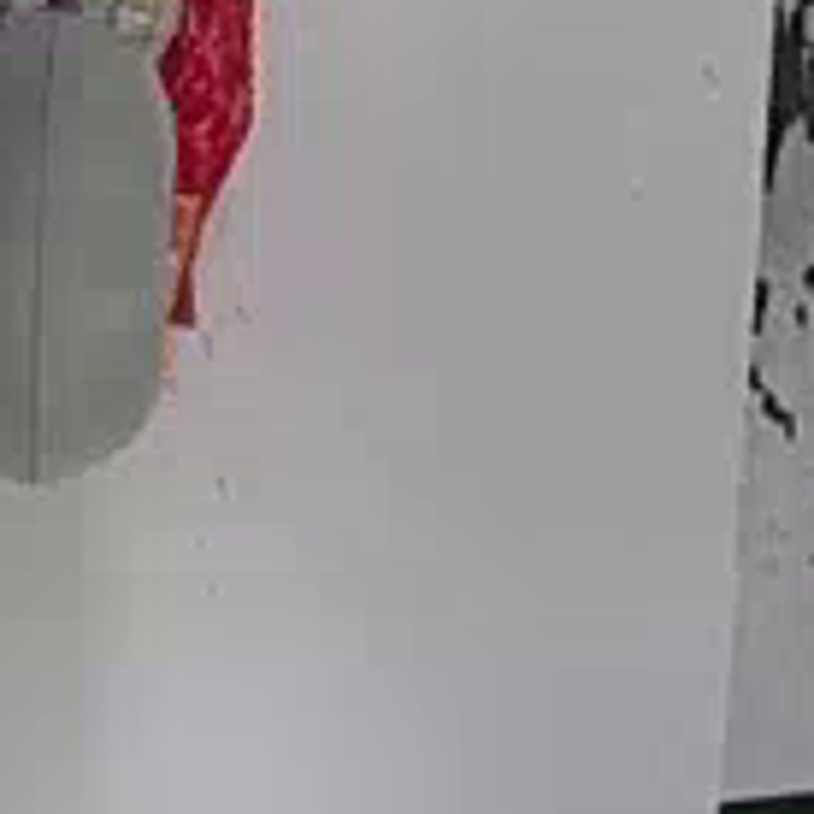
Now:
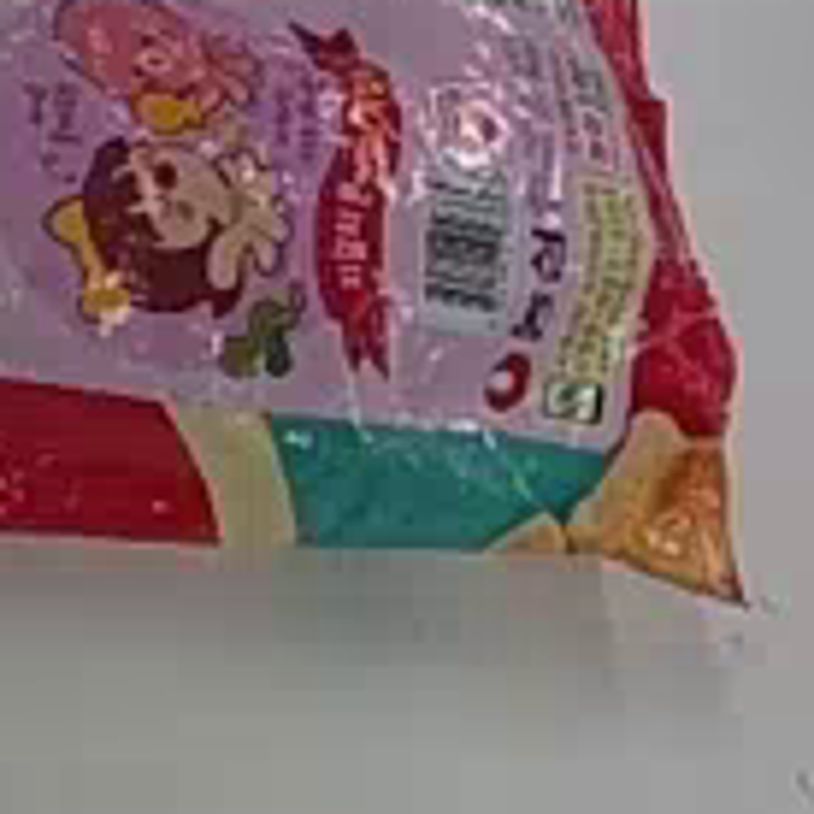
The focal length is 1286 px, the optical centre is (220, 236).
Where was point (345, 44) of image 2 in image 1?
out of view
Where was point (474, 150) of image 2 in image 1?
out of view
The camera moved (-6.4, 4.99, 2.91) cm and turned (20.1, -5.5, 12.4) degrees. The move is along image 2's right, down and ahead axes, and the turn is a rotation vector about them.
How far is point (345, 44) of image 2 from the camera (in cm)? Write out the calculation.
Match in image 1: out of view, so can't triangulate
Depth ≈ 23.2 cm
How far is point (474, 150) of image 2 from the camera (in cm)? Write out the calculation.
Match in image 1: out of view, so can't triangulate
Depth ≈ 23.0 cm
